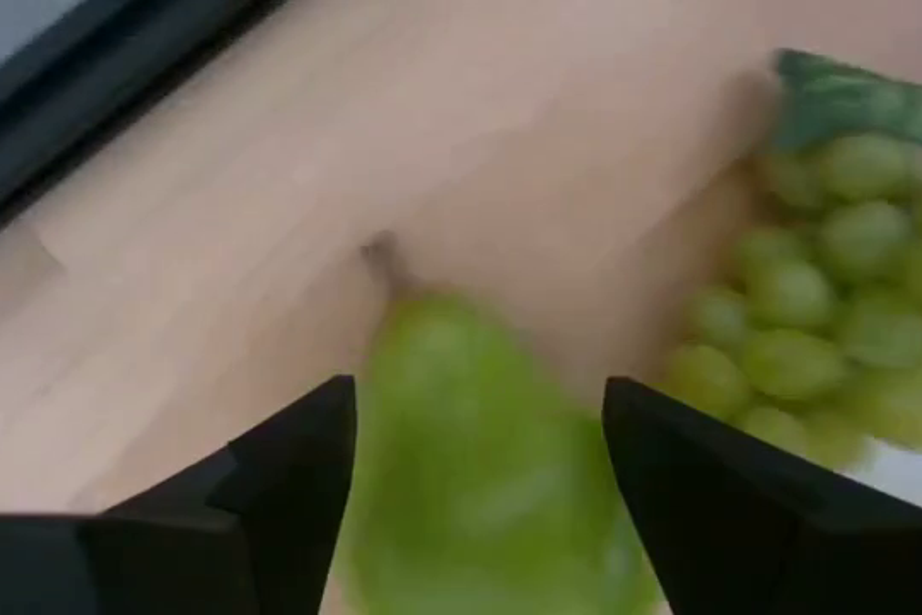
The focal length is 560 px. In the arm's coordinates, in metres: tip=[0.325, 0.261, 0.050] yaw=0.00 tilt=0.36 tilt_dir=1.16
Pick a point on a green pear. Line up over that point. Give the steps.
Green pear: pixel (473, 462)
Where the gripper would land: (458, 392)
Error right in the picture ≈ 0.003 m
Error up in the picture ≈ -0.015 m
Picture right, in the arm's axes = (cos(yaw), sin(yaw)) = (cos(0.00), sin(0.00)) = (1.000, 0.000)
Picture up, in the arm's axes = (-sin(yaw), cos(yaw)) = (0.000, 1.000)
Move = error right × picture right + error up × picture up = 0.003 × (1.000, 0.000) + (-0.015) × (0.000, 1.000) = (0.003, -0.015) m
Goal = tip + move = (0.325, 0.261) + (0.003, -0.015) = (0.328, 0.246) m
Distance to move = √(0.003² + (-0.015)²) = 0.015 m
Lined up to begin with (within 0.02 m)? 0.015 < 0.02, so yes
